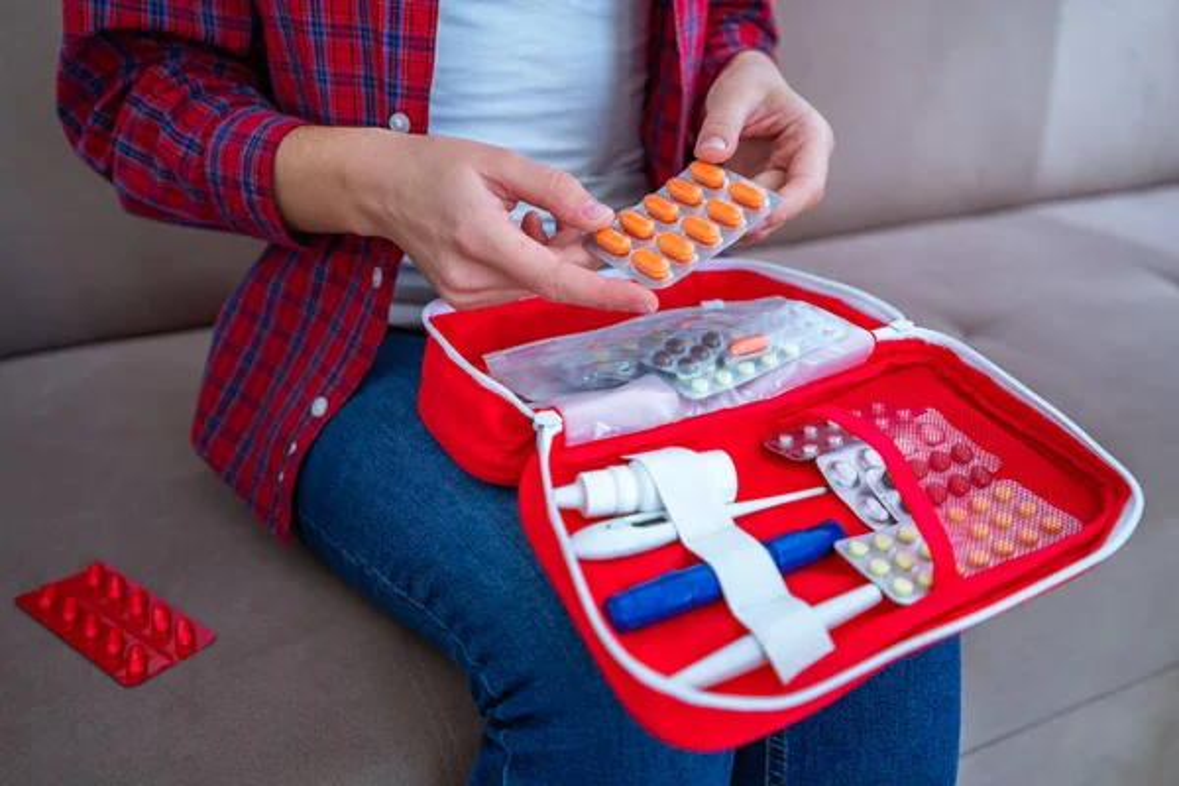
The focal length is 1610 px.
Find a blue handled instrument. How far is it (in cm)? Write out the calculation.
Location: (706, 580)
Edge pixels: (608, 617), (843, 531)
Span in pixels = sqrt((843 - 608)^2 + (617 - 531)^2) = 250 px
Real span ≈ 10.3 cm
Depth = focal length * real span / span in pixels = 1610 * 10.3 / 250 = 66.3 cm
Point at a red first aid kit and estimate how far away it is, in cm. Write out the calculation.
Location: (832, 443)
Edge pixels: (431, 431), (1126, 537)
Span in pixels = sqrt((1126 - 431)^2 + (537 - 431)^2) = 703 px
Real span ≈ 31.6 cm
Depth = focal length * real span / span in pixels = 1610 * 31.6 / 703 = 72.4 cm
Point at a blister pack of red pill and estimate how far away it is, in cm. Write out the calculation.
Location: (116, 623)
Edge pixels: (18, 596), (199, 651)
Span in pixels = sqrt((199 - 18)^2 + (651 - 596)^2) = 189 px
Real span ≈ 9.6 cm
Depth = focal length * real span / span in pixels = 1610 * 9.6 / 189 = 81.8 cm
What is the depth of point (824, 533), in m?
0.70
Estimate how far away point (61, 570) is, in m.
0.86
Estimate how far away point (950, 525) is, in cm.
71.0
